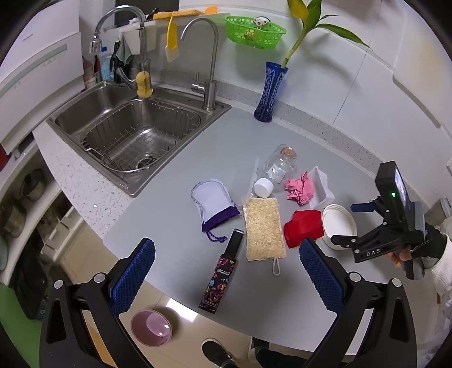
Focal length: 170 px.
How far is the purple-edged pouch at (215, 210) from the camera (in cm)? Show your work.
Real size ≈ 5.7 cm
Opposite edges: (200, 216), (235, 204)
Size in the image = sqrt((235 - 200)^2 + (216 - 204)^2) = 37 px
Depth = focal length * real size / size in the image = 170 * 5.7 / 37 = 26.2 cm
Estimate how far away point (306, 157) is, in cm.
40.9
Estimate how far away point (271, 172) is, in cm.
35.2
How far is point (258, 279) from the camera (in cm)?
23.0
